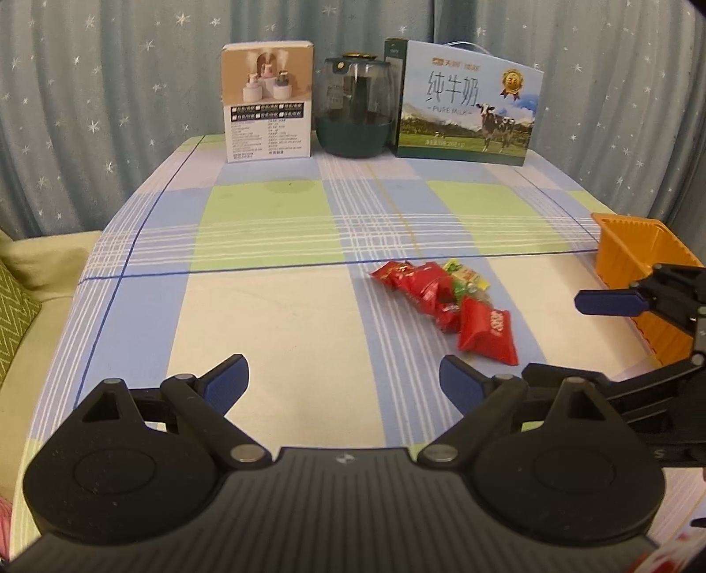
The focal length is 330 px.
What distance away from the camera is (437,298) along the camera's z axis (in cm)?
24.7

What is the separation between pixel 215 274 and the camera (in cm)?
28.3

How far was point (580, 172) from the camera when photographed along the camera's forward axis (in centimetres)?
88.6

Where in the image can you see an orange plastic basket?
(636, 259)

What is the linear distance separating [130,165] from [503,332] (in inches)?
33.00

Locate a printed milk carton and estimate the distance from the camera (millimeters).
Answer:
[468,104], 469 millimeters

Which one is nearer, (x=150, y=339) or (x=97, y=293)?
(x=150, y=339)

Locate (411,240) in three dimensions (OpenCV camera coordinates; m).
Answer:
(0.071, -0.040, 0.338)

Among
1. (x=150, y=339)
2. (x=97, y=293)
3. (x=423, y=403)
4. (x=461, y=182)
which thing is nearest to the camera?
(x=423, y=403)

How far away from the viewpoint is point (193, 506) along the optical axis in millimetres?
42

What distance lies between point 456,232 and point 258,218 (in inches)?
8.75

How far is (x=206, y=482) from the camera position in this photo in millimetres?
48

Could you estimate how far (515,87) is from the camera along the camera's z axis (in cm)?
45.0

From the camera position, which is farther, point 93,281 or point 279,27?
point 279,27

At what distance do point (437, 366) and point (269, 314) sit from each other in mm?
135

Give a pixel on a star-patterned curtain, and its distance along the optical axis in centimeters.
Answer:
[110,88], 50.6 centimeters

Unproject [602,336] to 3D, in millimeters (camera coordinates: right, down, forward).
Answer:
(256, 57, 248)

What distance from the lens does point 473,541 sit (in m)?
0.036

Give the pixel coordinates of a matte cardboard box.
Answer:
[268, 101]

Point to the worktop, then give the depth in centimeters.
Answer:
[273,335], 24.0 centimeters

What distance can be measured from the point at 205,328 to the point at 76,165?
78.1 cm

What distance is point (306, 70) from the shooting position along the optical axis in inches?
16.02

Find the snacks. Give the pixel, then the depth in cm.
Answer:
(445,304), 24.6 cm
